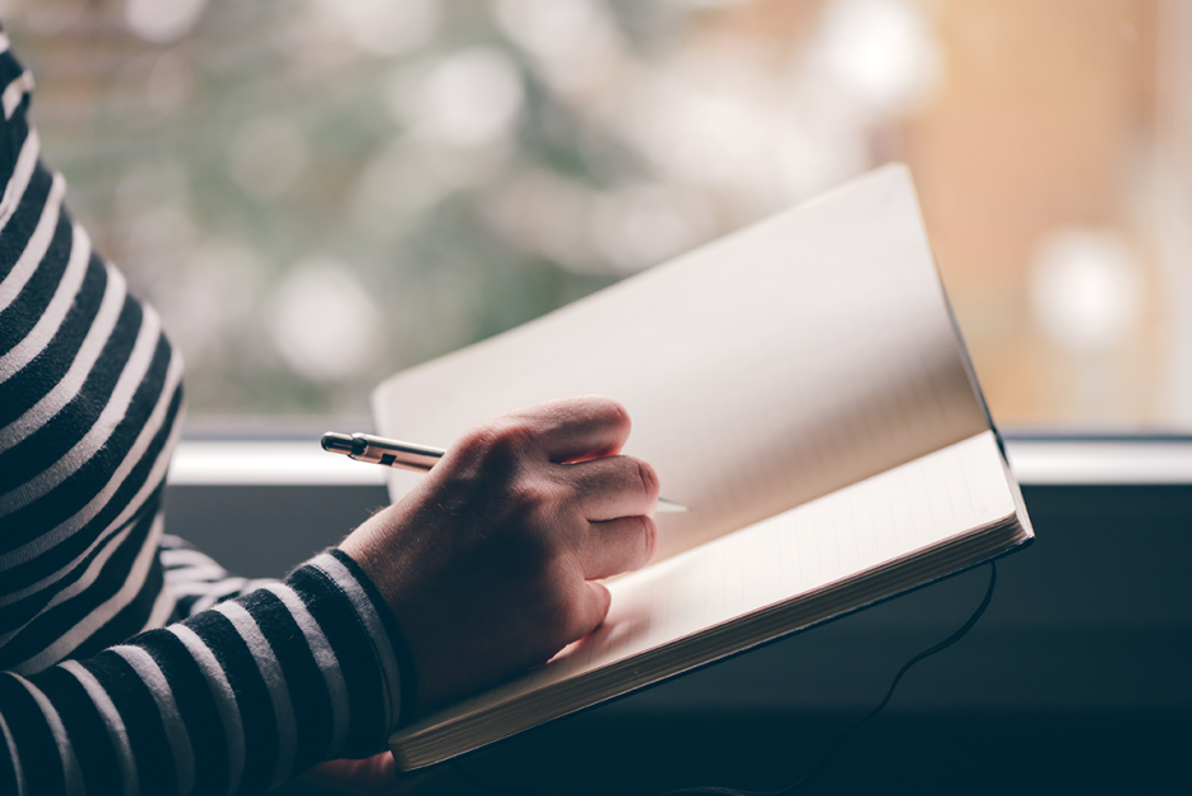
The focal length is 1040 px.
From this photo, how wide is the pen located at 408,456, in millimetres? It's about 9 millimetres across.
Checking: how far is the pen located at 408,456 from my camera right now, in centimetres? About 35.6 centimetres.
